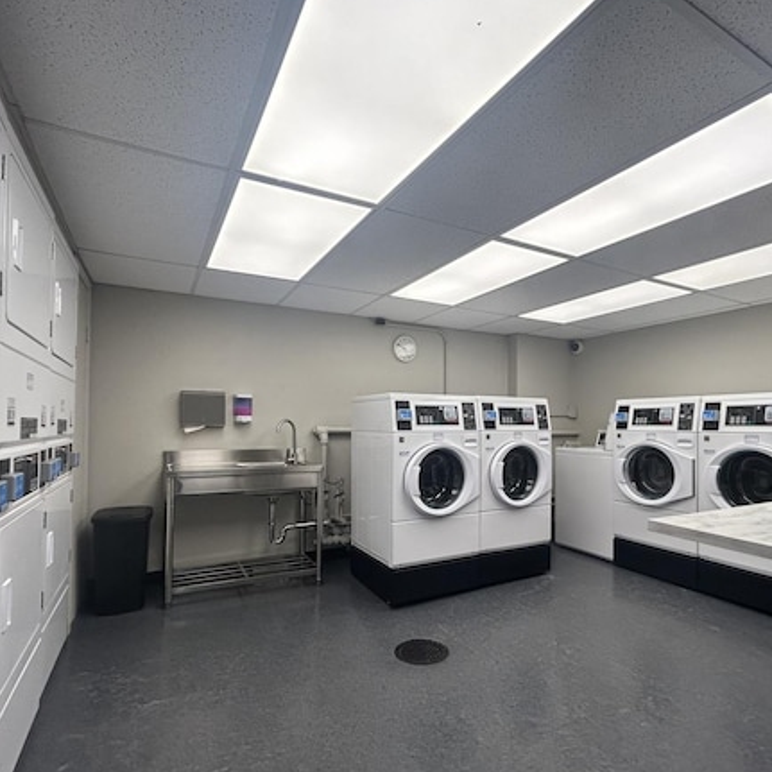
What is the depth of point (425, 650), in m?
2.523
